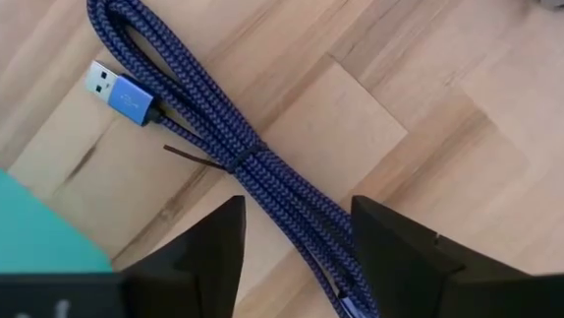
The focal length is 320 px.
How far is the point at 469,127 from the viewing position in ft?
0.426

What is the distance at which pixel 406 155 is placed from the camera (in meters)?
0.132

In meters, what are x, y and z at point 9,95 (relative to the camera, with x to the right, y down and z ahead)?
(-0.113, -0.026, 0.127)

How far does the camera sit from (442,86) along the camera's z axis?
0.127 m

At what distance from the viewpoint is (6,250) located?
10.3 centimetres

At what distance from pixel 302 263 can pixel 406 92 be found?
8.4cm

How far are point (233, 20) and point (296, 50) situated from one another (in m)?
0.027

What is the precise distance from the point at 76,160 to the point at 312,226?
0.340 ft

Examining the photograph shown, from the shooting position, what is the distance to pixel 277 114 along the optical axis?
0.422 feet

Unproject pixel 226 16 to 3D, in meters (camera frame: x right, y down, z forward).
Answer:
(-0.022, -0.055, 0.122)

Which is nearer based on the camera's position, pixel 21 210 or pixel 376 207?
pixel 376 207

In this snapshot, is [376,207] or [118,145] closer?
[376,207]

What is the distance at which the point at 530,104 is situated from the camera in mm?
128

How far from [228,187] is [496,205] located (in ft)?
0.370

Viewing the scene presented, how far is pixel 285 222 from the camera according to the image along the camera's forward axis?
0.426 feet

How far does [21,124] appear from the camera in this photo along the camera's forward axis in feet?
0.423
